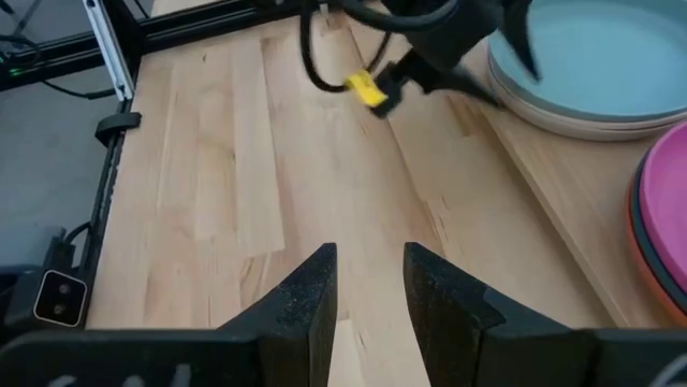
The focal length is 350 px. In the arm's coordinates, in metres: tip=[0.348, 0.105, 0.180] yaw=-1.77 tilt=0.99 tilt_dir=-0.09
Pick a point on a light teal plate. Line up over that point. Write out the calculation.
Light teal plate: pixel (609, 43)
Where the gripper would land: (396, 365)
Error right in the image ≈ 0.218 m
Error up in the image ≈ 0.251 m
Image right, in the arm's axes = (cos(yaw), sin(yaw)) = (cos(-1.77), sin(-1.77)) = (-0.198, -0.980)
Image up, in the arm's axes = (-sin(yaw), cos(yaw)) = (0.980, -0.198)
Move = error right · image right + error up · image up = 0.218 · (-0.198, -0.980) + 0.251 · (0.980, -0.198) = (0.203, -0.263) m
Target = tip + move = (0.348, 0.105) + (0.203, -0.263) = (0.551, -0.158) m
Length of the move = √(0.203² + (-0.263)²) = 0.332 m
Lined up before moving (within 0.02 m)? 0.332 ≥ 0.02, so no
